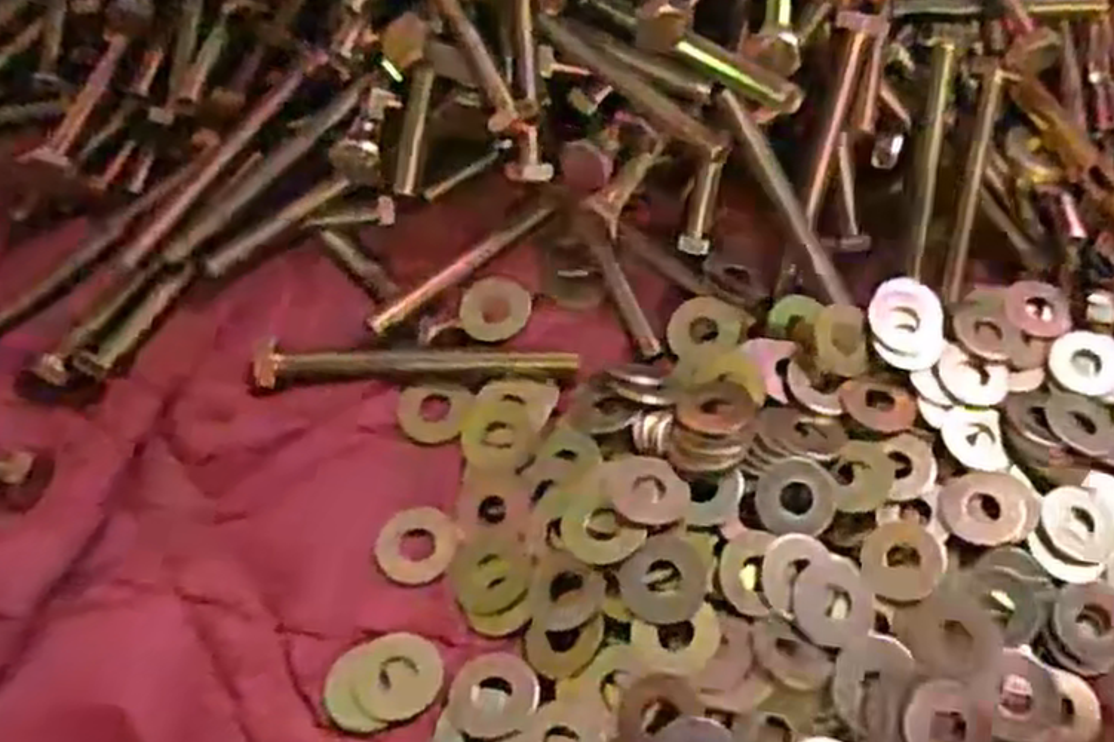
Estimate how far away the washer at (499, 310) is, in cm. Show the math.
Endpoints: (456, 309), (533, 309)
Real span ≈ 2.6 cm
Apparent span = 533 - 456 = 77 px
Focal length ≈ 1060 px
Distance from the camera = focal length * real span / apparent span = 1060 * 2.6 / 77 = 35.8 cm
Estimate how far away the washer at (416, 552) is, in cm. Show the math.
Endpoints: (373, 547), (457, 547)
Real span ≈ 2.5 cm
Apparent span = 457 - 373 = 84 px
Distance from the camera = focal length * real span / apparent span = 1060 * 2.5 / 84 = 31.5 cm
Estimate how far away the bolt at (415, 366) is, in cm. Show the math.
Endpoints: (250, 371), (581, 365)
Real span ≈ 10.8 cm
Apparent span = sqrt((581 - 250)^2 + (371 - 365)^2) = 331 px
Distance from the camera = focal length * real span / apparent span = 1060 * 10.8 / 331 = 34.6 cm
